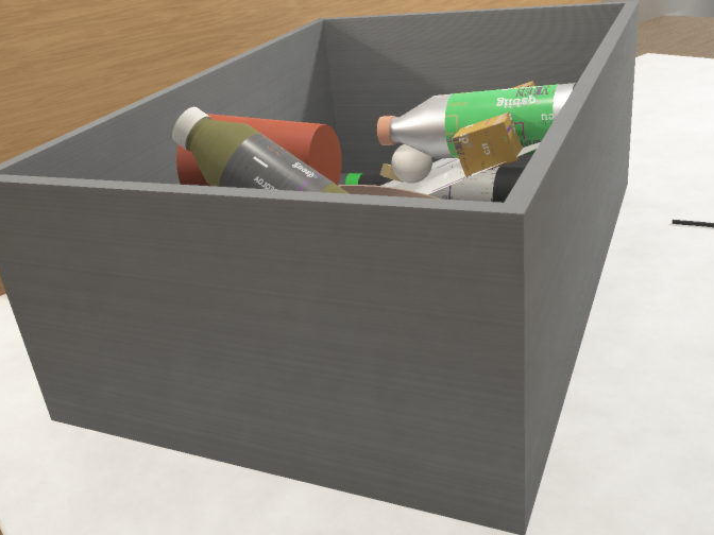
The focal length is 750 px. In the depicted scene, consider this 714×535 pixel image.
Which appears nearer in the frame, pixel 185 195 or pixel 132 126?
pixel 185 195

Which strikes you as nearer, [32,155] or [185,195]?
[185,195]

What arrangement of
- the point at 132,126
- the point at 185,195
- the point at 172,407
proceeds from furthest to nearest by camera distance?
the point at 132,126 > the point at 172,407 > the point at 185,195

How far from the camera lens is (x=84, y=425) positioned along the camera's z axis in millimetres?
617

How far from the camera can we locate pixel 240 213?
0.45 m

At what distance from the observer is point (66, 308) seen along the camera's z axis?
556 mm

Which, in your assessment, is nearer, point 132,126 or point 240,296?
point 240,296

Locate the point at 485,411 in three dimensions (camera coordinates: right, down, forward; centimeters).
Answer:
(7.5, 8.4, 44.5)

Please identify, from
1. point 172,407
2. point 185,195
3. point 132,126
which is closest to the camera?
point 185,195

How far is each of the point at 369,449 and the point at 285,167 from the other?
0.20 metres

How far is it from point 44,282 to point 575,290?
403 mm

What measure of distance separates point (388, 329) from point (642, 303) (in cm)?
35.9

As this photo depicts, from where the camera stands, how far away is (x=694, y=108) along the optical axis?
119.7 centimetres

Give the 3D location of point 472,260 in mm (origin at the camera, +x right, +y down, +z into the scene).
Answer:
(61, -4, 402)

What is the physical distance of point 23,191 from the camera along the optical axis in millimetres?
516

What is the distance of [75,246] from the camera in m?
0.52

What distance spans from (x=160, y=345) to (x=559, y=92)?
41.8 cm

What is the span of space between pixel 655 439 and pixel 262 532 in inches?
11.11

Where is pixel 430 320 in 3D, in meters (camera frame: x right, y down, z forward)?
(0.042, 0.030, 0.430)

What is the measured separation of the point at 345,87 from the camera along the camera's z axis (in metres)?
1.03

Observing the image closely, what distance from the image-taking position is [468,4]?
4.456 feet

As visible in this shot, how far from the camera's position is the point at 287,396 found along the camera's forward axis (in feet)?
1.66

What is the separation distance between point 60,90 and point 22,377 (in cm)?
42.1
